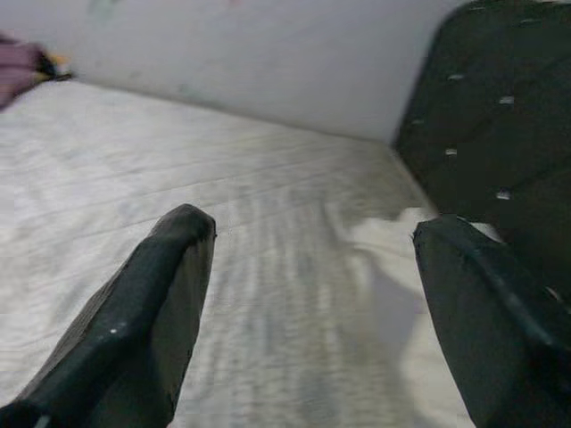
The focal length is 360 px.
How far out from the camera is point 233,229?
789 millimetres

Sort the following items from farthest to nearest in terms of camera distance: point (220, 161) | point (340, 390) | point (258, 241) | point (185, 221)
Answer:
point (220, 161) > point (258, 241) > point (340, 390) > point (185, 221)

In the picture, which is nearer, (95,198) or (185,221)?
(185,221)

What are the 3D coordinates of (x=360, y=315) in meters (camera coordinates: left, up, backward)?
(-0.137, -0.195, -0.663)

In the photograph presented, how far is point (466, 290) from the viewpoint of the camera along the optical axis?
74mm

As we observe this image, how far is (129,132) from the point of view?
1.07 m

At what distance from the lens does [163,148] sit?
1.03 metres

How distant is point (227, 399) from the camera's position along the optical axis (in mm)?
476

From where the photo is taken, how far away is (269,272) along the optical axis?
702mm

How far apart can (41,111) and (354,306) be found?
1.05 m

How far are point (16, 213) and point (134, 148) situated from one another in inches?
14.43

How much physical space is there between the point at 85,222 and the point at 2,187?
209 millimetres

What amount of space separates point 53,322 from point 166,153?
588 millimetres

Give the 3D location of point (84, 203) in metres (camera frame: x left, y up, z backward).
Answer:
(0.423, 0.012, -0.754)

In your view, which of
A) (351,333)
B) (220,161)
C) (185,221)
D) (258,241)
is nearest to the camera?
(185,221)

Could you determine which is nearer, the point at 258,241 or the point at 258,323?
the point at 258,323

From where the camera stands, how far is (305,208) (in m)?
0.93

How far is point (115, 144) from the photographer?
3.275ft

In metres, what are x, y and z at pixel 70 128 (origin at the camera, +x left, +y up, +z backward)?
(0.612, 0.228, -1.019)

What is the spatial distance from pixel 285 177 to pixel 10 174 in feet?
2.14

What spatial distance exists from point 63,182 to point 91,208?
0.12 meters

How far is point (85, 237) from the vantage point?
67.3 centimetres

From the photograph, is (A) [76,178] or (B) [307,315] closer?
(B) [307,315]
